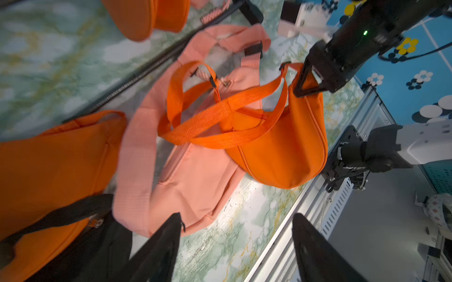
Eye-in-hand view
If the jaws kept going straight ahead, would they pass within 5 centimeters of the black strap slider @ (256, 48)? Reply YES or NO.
NO
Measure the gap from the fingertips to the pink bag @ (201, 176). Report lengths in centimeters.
19.5
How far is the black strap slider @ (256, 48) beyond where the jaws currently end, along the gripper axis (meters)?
0.317
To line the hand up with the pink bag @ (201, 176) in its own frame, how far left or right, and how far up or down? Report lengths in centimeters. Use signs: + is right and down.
[-5.6, 10.4]
